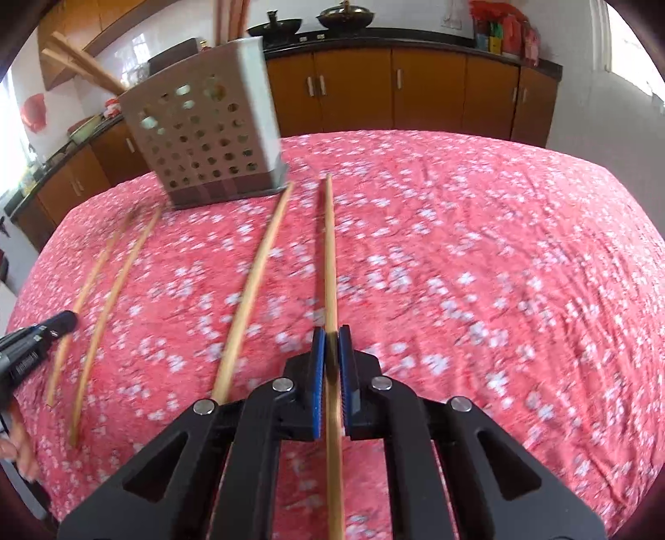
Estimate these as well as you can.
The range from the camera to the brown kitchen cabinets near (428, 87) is 101.9 cm.
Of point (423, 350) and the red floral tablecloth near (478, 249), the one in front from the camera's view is point (423, 350).
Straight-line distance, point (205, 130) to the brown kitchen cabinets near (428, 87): 133.6 cm.
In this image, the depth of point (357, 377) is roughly 8.4 cm.
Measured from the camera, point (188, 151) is 18.6 cm away.
